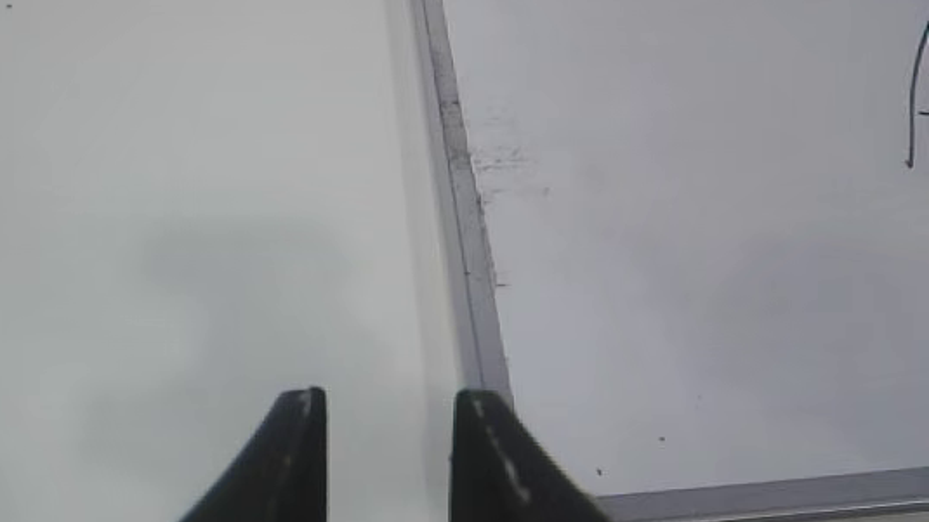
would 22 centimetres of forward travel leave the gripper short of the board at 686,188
Yes.
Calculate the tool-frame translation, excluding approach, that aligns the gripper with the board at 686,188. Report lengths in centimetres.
Right by 13.9 centimetres, then down by 4.8 centimetres.
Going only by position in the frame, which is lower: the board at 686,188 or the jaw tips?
The jaw tips.
